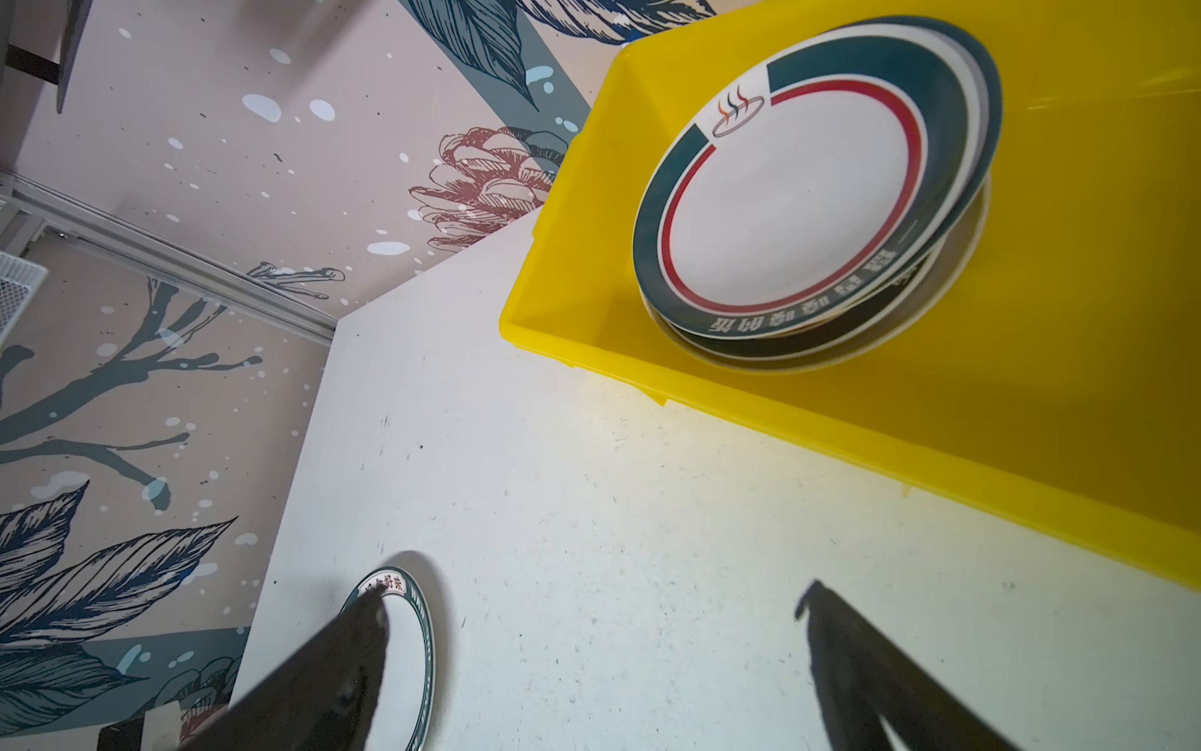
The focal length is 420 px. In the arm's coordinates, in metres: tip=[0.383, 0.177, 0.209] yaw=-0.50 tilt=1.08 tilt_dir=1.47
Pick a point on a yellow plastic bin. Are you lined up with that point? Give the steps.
Yellow plastic bin: at (1028, 405)
Spot straight below the gripper: (797, 605)
Error right in the image ≈ 0.124 m
Error up in the image ≈ 0.080 m
Image right, in the arm's axes = (cos(yaw), sin(yaw)) = (cos(-0.50), sin(-0.50)) = (0.878, -0.479)
Image up, in the arm's axes = (-sin(yaw), cos(yaw)) = (0.479, 0.878)
Move = error right * image right + error up * image up = 0.124 * (0.878, -0.479) + 0.080 * (0.479, 0.878) = (0.147, 0.011) m
New position = tip + move = (0.383, 0.177) + (0.147, 0.011) = (0.530, 0.188) m
Distance to move = sqrt(0.147^2 + 0.011^2) = 0.147 m
Lined up (within 0.02 m)? 0.147 >= 0.02, so no
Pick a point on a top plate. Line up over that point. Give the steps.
Top plate: at (807, 183)
Spot straight below the gripper: (797, 605)
Error right in the image ≈ 0.065 m
Error up in the image ≈ 0.201 m
Image right, in the arm's axes = (cos(yaw), sin(yaw)) = (cos(-0.50), sin(-0.50)) = (0.878, -0.479)
Image up, in the arm's axes = (-sin(yaw), cos(yaw)) = (0.479, 0.878)
Move = error right * image right + error up * image up = 0.065 * (0.878, -0.479) + 0.201 * (0.479, 0.878) = (0.153, 0.145) m
New position = tip + move = (0.383, 0.177) + (0.153, 0.145) = (0.536, 0.322) m
Distance to move = sqrt(0.153^2 + 0.145^2) = 0.211 m
Already lined up (within 0.02 m)? 0.211 >= 0.02, so no
